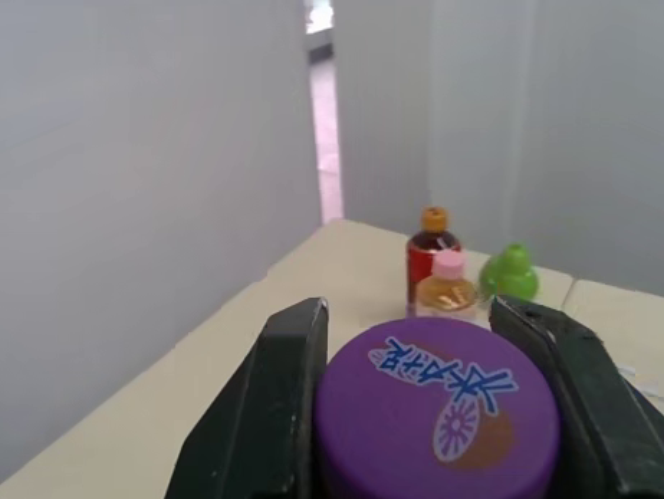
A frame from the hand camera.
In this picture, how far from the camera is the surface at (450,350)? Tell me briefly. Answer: I'd estimate 7.6 centimetres.
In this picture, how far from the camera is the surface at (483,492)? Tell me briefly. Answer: I'd estimate 5.9 centimetres.
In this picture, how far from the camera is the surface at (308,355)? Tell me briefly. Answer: I'd estimate 7.4 centimetres.
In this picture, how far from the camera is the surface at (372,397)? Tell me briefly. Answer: I'd estimate 7.1 centimetres.
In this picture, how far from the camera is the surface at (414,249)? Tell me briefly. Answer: I'd estimate 60.7 centimetres.
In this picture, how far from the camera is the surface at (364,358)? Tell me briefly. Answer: I'd estimate 7.6 centimetres.
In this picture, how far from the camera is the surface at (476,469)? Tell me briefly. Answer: That's 6.1 centimetres.
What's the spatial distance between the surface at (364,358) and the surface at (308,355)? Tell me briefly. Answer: Straight line: 0.8 centimetres.
